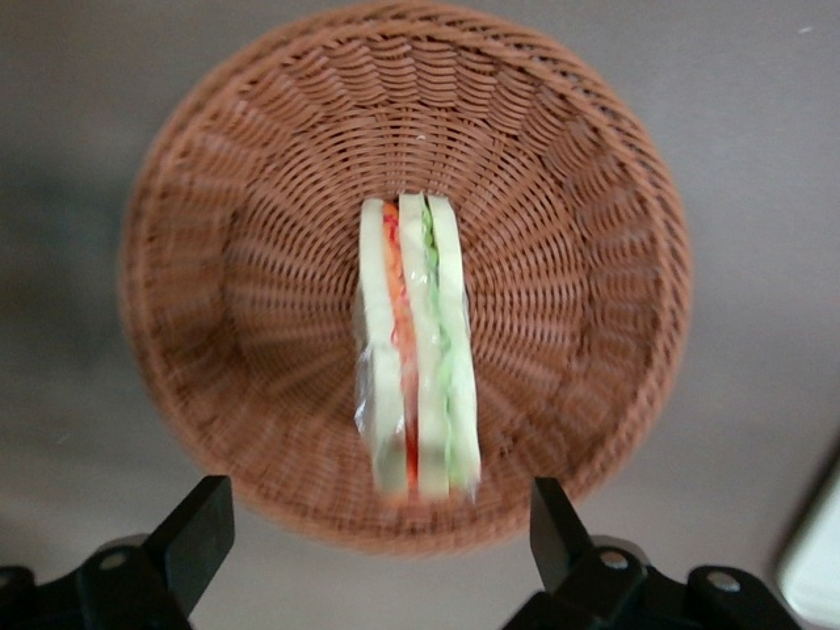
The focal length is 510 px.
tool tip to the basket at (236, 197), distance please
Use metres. Roughly 0.197 metres
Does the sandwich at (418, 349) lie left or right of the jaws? Right
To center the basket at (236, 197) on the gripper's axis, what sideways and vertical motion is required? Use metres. 0.092 metres left; 0.101 metres up
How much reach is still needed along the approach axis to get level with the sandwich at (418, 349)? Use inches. Roughly 2.7 inches
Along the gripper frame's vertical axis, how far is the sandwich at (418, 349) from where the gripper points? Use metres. 0.029 metres up
